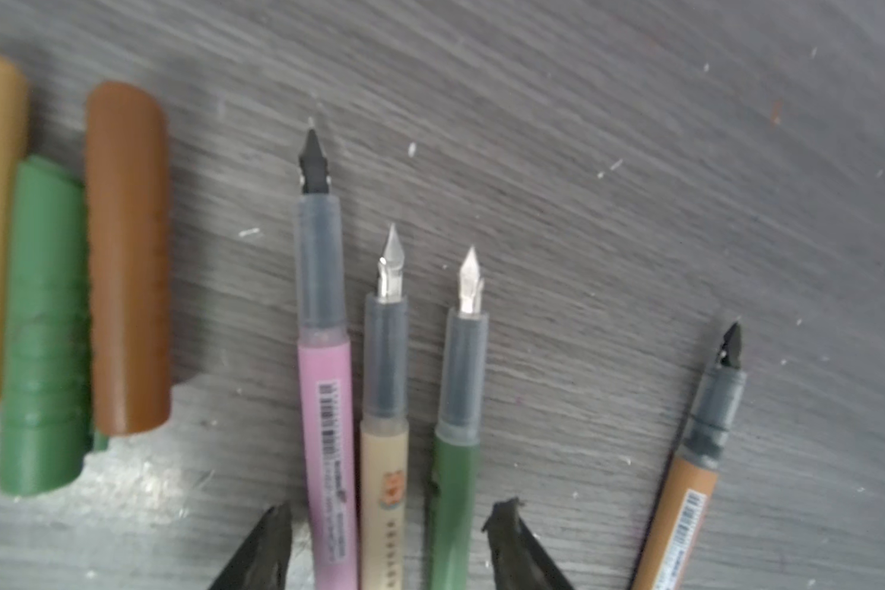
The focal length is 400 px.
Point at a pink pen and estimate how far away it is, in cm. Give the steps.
Location: (325, 345)
Edge pixels: (300, 391), (350, 389)
Size in pixels = √((350 - 300)² + (391 - 389)²) = 50 px
Real size ≈ 1.1 cm
Depth = focal length · real size / size in pixels = 400 · 1.1 / 50 = 8.8 cm
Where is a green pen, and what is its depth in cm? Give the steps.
Location: (468, 322)
Edge pixels: (434, 447), (478, 451)
Size in pixels = √((478 - 434)² + (451 - 447)²) = 44 px
Real size ≈ 1.1 cm
Depth = focal length · real size / size in pixels = 400 · 1.1 / 44 = 10.0 cm
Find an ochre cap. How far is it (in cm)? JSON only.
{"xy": [127, 139], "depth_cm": 6.9}
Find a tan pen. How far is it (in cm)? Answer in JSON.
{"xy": [693, 473], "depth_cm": 12.6}
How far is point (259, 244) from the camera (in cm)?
9.1
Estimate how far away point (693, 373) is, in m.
0.13
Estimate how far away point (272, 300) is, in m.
0.09
